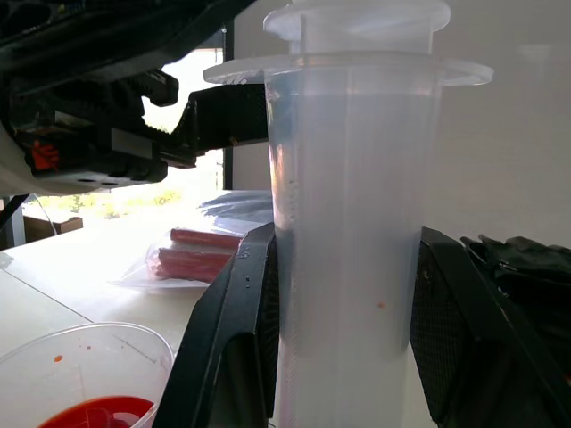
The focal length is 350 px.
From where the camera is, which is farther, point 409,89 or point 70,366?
point 70,366

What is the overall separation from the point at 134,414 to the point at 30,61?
21.6cm

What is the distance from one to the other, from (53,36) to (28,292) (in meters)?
0.482

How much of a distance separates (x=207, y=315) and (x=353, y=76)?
0.166 feet

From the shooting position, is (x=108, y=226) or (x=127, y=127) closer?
(x=127, y=127)

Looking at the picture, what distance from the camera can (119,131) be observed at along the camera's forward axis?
0.115m

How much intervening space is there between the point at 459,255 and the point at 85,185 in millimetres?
117

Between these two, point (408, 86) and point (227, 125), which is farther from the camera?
point (227, 125)

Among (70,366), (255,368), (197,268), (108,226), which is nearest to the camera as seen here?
(255,368)

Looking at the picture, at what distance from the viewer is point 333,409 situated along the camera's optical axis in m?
0.088

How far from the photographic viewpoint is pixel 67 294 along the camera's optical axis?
1.442 ft

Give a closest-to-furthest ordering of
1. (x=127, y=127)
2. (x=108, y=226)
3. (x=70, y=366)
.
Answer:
(x=127, y=127) < (x=70, y=366) < (x=108, y=226)

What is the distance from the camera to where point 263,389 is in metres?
0.066

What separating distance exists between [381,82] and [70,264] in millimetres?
566

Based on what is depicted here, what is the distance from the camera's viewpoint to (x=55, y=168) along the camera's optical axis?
10.9cm

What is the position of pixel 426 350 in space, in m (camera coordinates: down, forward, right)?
(0.029, 0.075, 0.031)

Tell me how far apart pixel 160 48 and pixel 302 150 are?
0.033 m

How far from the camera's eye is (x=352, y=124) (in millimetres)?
67

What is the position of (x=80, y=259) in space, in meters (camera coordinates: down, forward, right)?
(0.070, 0.534, -0.305)

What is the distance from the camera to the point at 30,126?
0.311ft

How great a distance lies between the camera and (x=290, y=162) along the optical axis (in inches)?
2.90

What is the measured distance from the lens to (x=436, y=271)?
7.0 centimetres

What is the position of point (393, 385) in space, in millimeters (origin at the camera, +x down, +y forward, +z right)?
(42, 86, 28)
